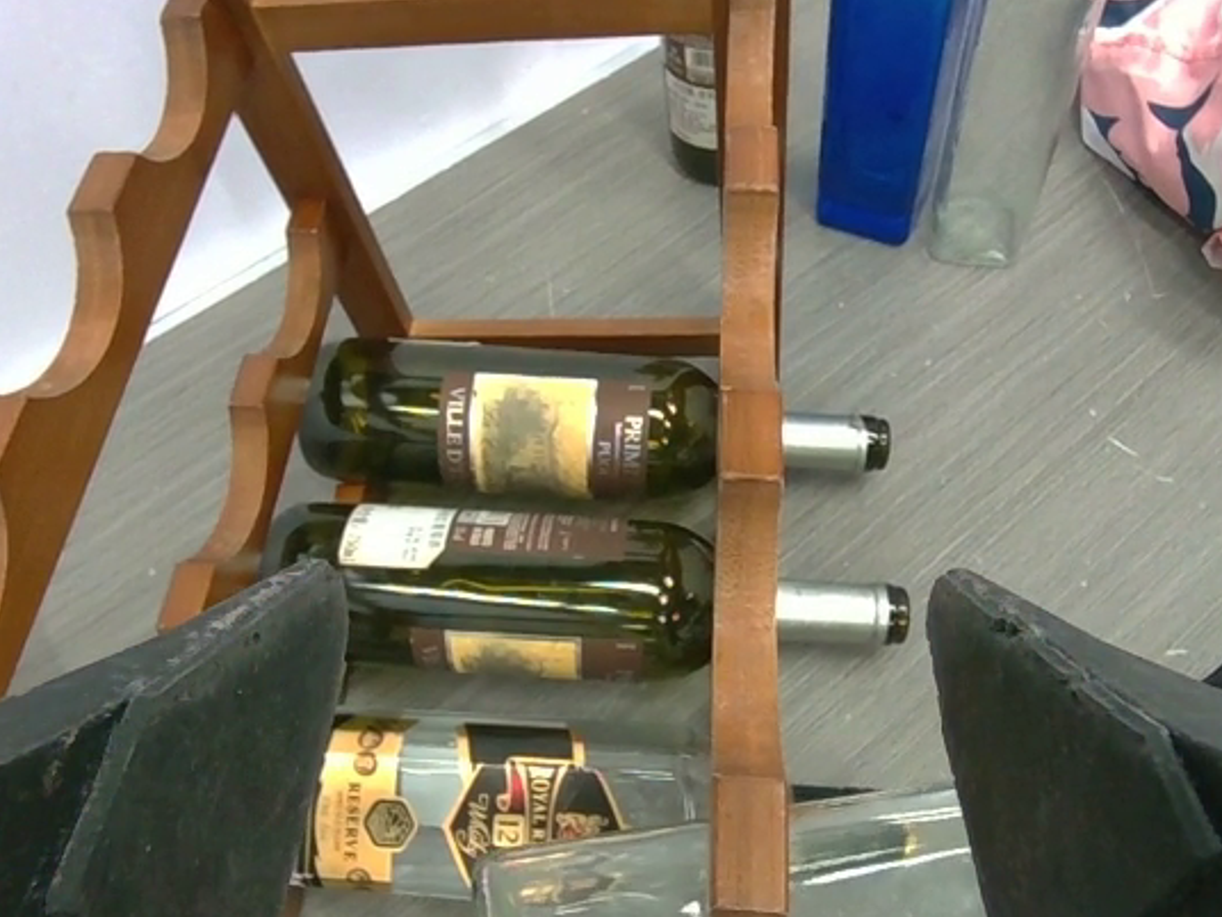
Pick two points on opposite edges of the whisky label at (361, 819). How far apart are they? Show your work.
Actual size ≈ 6.2 cm
Opposite edges: (357, 886), (367, 720)
Apparent size = sqrt((367 - 357)^2 + (886 - 720)^2) = 166 px
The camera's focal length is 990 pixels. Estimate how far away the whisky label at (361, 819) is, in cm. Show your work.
Distance from the camera = focal length * actual size / apparent size = 990 * 6.2 / 166 = 37.0 cm
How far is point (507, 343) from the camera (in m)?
0.544
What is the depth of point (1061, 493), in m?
0.510
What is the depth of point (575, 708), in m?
0.475
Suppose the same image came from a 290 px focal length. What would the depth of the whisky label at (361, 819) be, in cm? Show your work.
Distance from the camera = focal length * actual size / apparent size = 290 * 6.2 / 166 = 10.8 cm
